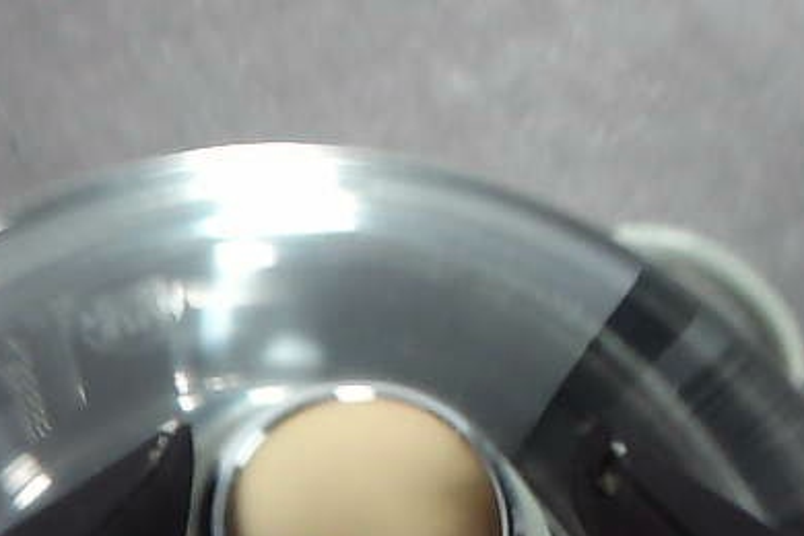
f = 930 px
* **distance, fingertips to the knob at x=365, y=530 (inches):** 0.4
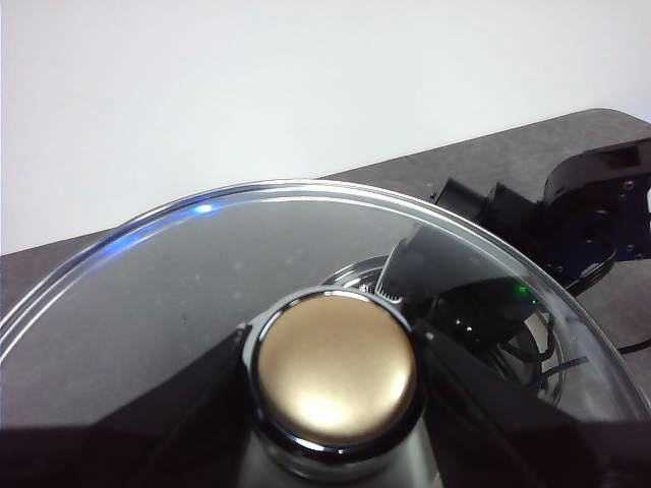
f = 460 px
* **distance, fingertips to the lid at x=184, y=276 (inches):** 3.4
